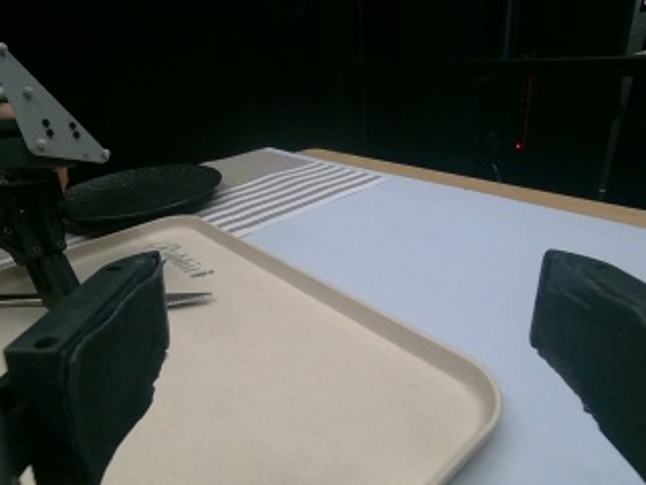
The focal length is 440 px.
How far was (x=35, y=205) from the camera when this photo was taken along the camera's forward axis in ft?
1.025

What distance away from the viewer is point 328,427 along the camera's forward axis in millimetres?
214

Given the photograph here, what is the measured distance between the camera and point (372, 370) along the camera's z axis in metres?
0.247

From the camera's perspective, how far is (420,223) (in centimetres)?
44.0

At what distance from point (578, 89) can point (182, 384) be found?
1.632 m

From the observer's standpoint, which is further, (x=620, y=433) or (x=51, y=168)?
(x=51, y=168)

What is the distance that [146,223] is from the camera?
0.484 metres

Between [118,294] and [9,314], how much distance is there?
329 mm

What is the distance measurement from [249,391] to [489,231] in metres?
0.275

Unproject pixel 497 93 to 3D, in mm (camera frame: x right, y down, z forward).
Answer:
(634, -540, 1607)

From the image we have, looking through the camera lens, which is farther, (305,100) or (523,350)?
(305,100)

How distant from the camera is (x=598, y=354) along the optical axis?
79mm

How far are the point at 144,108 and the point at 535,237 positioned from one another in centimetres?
72.0

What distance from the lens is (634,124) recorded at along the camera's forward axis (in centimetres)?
140.0

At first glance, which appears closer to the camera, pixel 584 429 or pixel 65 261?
pixel 584 429

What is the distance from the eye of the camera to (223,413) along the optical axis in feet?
0.740

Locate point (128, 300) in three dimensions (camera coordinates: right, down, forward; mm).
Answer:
(-35, 10, 77)

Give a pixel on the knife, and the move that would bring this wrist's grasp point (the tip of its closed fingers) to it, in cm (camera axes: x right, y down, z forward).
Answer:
(178, 298), offset (-11.5, 3.6, 21.8)
